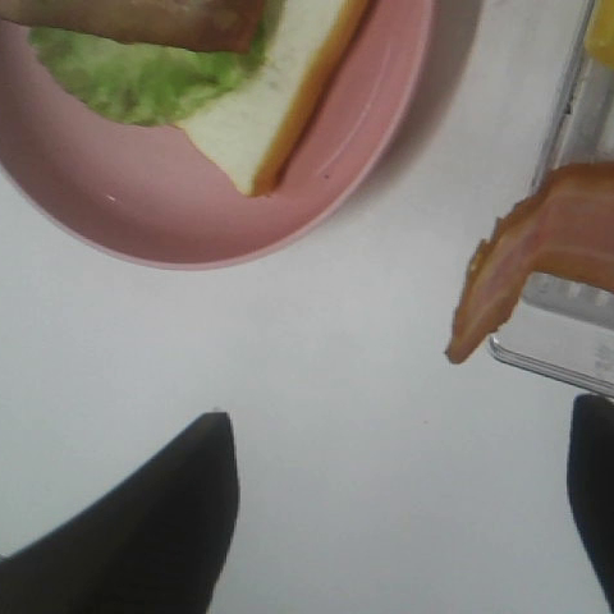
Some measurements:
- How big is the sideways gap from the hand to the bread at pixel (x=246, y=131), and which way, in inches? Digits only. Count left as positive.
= 2
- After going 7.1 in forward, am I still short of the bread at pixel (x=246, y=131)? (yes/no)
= no
